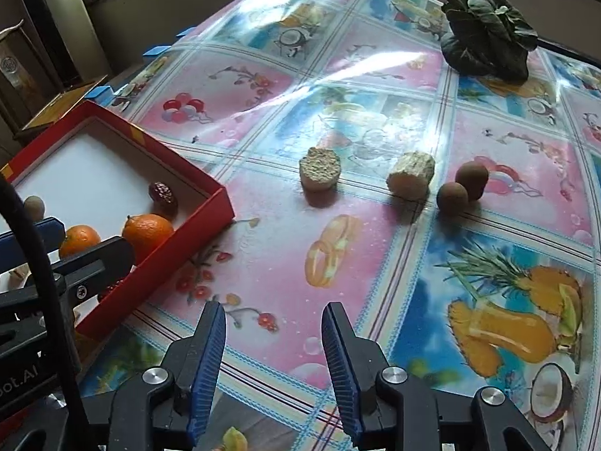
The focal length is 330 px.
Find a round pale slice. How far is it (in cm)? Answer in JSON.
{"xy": [321, 169], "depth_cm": 22.0}
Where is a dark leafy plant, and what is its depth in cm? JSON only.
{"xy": [485, 32], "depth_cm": 27.5}
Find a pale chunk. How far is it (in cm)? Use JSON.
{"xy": [413, 172], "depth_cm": 18.9}
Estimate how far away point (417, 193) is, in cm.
19.5
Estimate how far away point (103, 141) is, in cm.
31.0
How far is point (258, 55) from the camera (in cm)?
34.3
